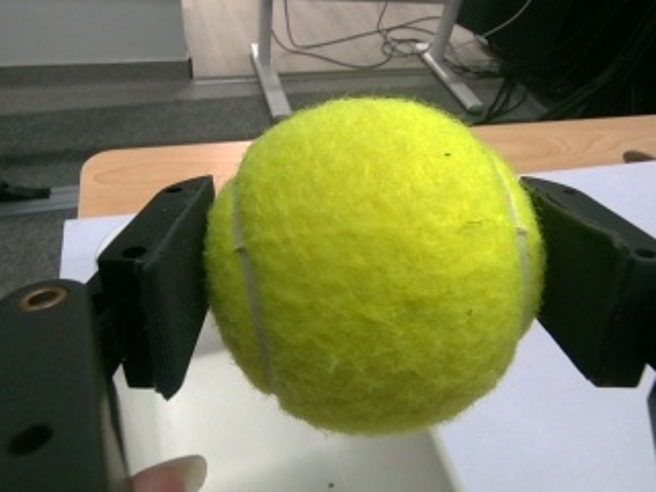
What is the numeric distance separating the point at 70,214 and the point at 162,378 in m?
1.298

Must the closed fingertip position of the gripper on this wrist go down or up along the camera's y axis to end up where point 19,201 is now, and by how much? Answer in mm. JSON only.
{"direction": "up", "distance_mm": 114}

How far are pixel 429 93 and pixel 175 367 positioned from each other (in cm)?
200.1

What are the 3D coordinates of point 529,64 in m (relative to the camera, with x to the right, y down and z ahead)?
(0.856, -0.769, 1.859)

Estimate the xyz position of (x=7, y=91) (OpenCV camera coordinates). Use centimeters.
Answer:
(-108.3, -52.3, 151.0)

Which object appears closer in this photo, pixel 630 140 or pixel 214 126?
pixel 630 140

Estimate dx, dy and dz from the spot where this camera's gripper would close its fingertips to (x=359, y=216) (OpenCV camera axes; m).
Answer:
(-0.001, 0.000, -0.032)

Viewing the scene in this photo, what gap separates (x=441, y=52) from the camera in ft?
6.593

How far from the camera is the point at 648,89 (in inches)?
55.86

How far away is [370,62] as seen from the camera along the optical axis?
2.019m

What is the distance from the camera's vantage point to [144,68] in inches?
64.44

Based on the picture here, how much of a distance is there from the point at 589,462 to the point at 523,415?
0.126 ft

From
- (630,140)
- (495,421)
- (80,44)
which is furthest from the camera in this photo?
(80,44)

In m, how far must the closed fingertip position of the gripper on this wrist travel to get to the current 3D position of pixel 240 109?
1.628

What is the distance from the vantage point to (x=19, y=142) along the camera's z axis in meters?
1.361

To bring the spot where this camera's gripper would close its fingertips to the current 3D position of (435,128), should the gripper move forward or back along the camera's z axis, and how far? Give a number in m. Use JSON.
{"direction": "back", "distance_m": 0.023}

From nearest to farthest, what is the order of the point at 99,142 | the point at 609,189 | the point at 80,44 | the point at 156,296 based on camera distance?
1. the point at 156,296
2. the point at 609,189
3. the point at 99,142
4. the point at 80,44

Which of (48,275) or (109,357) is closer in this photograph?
(109,357)

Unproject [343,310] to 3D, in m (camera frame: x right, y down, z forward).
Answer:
(0.003, 0.011, 0.076)

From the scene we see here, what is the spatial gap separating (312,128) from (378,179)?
0.059 ft

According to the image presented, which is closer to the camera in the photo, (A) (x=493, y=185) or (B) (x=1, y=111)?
(A) (x=493, y=185)

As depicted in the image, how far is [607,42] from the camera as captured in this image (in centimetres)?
152.5

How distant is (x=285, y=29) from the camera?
2.113 metres

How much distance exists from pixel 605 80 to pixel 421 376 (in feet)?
5.747

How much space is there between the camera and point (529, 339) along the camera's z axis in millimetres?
280

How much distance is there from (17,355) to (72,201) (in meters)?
1.343

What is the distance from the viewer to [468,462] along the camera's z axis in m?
0.224
